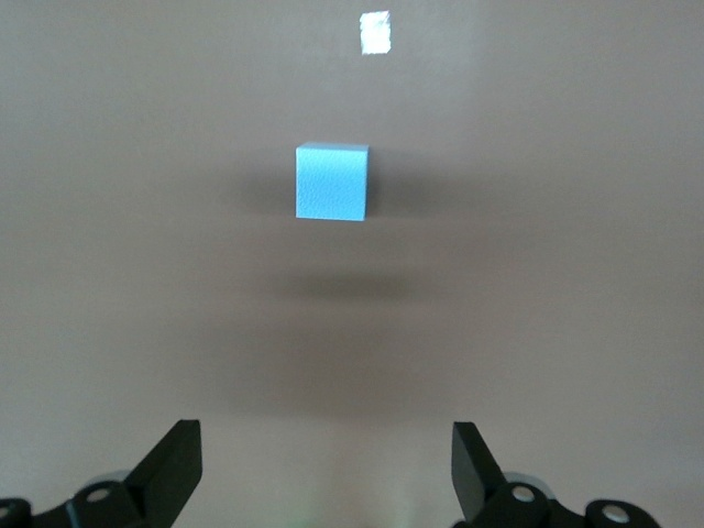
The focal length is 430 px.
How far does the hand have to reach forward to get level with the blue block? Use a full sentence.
For the fingertips to be even with the blue block, the arm must advance 21.6 centimetres.
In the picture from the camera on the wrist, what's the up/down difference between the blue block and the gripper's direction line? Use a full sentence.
For the arm to point straight at the blue block, its up/down shift in the gripper's own frame is 12.9 centimetres up.
